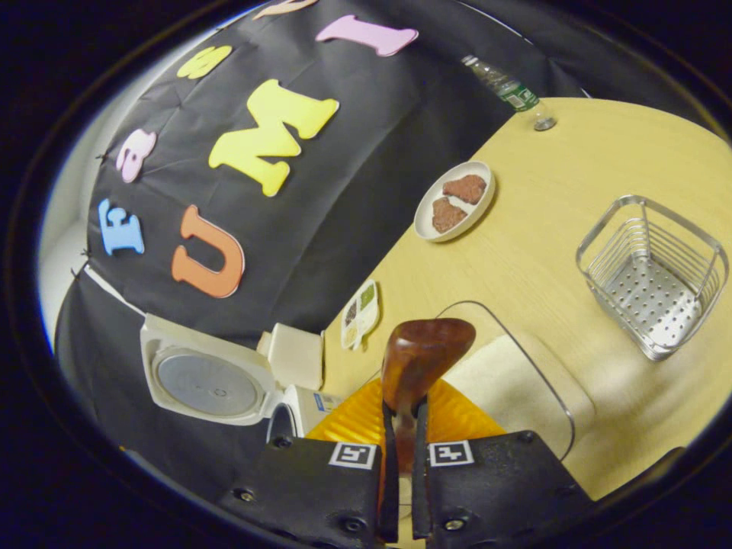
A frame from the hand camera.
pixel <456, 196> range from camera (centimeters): 45.5
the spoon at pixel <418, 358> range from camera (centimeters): 7.8
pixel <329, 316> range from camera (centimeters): 84.8
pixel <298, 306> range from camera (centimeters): 82.9
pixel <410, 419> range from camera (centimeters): 9.5
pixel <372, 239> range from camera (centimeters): 70.8
